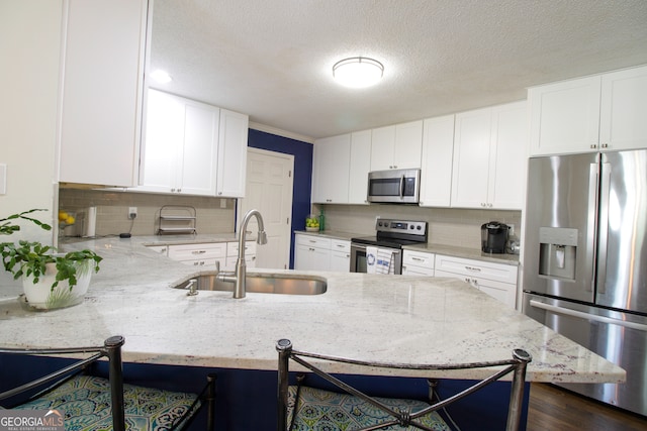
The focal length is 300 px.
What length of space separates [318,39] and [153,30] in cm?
112

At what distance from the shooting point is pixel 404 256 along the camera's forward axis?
3334mm

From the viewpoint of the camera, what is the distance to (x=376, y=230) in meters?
4.34

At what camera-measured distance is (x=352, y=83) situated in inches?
93.4

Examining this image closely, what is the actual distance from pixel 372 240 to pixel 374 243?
11 cm

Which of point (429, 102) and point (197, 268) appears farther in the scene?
point (429, 102)

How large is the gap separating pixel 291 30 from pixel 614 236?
8.64 feet

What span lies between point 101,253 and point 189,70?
164 centimetres

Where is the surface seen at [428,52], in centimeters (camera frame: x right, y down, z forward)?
(75, -116, 211)

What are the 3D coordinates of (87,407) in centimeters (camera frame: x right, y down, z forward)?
(-67, 55, 85)

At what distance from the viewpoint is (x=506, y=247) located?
3145mm

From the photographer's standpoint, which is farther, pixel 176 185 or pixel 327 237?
pixel 327 237

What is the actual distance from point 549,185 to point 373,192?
199cm

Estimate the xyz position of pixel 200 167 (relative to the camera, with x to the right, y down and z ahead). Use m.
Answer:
(-1.39, -0.55, 3.35)

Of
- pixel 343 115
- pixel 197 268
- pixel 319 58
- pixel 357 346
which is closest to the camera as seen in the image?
pixel 357 346

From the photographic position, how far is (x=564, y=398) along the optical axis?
2215 mm

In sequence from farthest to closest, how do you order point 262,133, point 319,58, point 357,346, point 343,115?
point 262,133, point 343,115, point 319,58, point 357,346

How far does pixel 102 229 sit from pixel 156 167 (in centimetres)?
83

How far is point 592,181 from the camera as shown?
219 cm

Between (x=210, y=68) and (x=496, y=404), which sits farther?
(x=210, y=68)

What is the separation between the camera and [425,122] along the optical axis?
11.7 ft

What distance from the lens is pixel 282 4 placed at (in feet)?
5.57

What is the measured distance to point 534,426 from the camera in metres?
1.88
